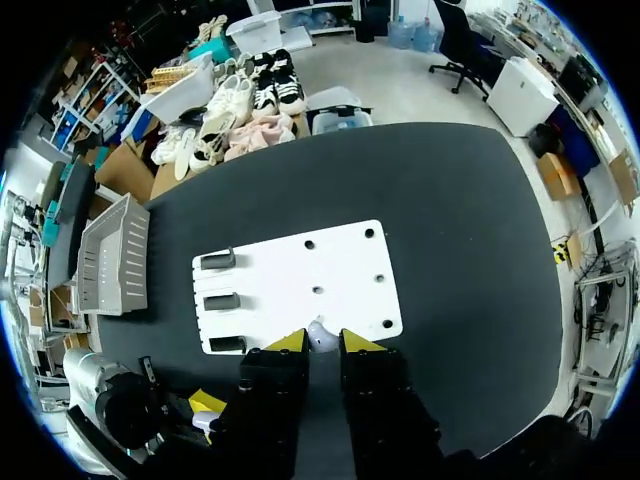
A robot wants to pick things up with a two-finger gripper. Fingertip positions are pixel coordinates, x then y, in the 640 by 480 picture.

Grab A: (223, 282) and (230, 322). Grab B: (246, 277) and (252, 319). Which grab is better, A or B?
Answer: A

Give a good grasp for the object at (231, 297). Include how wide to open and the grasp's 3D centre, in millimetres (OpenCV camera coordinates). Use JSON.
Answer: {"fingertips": [[223, 288], [228, 316]], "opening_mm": 42, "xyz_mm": [-140, 73, 273]}

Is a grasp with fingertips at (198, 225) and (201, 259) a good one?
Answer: No

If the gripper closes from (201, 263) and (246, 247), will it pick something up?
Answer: Yes

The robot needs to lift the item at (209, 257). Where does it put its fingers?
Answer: [[221, 249], [224, 276]]

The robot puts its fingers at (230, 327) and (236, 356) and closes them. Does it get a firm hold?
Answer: Yes

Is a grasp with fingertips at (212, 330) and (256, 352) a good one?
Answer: Yes

